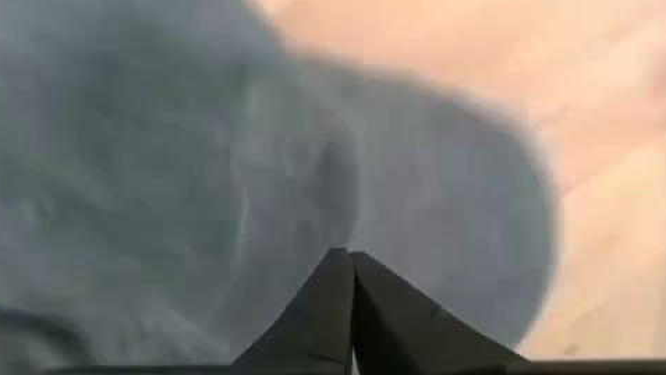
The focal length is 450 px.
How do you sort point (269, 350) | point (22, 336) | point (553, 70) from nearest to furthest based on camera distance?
point (269, 350), point (22, 336), point (553, 70)

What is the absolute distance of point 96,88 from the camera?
199mm

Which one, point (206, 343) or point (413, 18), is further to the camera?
point (413, 18)

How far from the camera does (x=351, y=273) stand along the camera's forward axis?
0.092m

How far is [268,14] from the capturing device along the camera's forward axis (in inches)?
8.56

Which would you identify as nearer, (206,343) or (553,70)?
(206,343)

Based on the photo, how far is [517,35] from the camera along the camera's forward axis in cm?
21.5

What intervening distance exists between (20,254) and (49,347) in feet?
0.142

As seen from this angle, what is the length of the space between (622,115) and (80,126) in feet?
0.806

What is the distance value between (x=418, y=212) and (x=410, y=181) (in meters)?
0.014

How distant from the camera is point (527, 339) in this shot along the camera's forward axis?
20.3 centimetres

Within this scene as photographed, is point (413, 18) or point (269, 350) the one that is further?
point (413, 18)

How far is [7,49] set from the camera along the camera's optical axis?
19.4 cm

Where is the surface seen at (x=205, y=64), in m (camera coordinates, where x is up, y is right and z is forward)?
(0.057, -0.060, 0.207)

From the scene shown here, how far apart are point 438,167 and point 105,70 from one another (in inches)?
6.23

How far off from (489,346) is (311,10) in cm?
19.0

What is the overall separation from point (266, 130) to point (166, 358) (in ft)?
0.361

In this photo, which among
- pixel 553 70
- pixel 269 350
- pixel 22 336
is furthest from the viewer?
pixel 553 70

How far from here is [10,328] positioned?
18.8 centimetres

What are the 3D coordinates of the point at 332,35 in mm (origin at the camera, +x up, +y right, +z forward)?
(73, -1, 216)

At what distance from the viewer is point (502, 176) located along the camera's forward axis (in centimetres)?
20.7

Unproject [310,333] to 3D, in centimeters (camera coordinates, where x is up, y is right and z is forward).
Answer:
(-2.1, -0.3, 6.6)

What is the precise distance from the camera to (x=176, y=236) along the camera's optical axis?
19.9 centimetres
